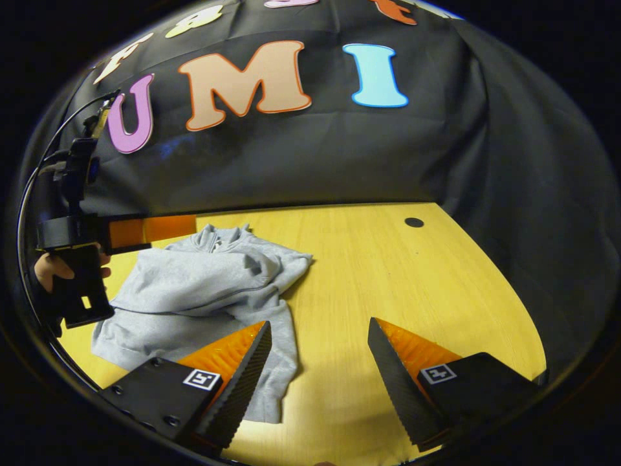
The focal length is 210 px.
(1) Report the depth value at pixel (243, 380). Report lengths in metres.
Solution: approximately 0.073 m
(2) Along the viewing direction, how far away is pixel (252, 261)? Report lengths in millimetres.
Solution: approximately 321 mm
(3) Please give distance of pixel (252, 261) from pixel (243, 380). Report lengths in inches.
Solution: approximately 10.1 in
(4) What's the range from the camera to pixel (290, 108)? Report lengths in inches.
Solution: approximately 19.0 in
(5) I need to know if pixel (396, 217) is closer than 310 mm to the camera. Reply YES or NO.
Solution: NO
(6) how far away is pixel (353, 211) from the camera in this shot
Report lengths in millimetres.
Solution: approximately 626 mm
